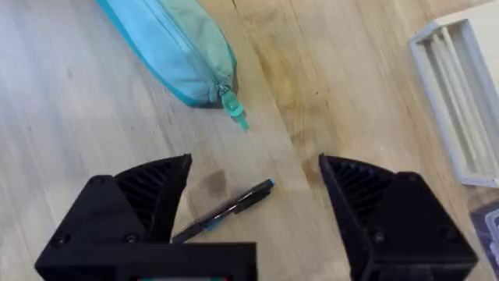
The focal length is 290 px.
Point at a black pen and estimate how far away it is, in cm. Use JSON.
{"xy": [238, 204], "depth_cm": 32.1}
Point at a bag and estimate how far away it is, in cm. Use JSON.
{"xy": [170, 31], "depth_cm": 24.8}
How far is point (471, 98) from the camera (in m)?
0.31
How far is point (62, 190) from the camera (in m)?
0.32
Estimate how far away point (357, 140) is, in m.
0.34
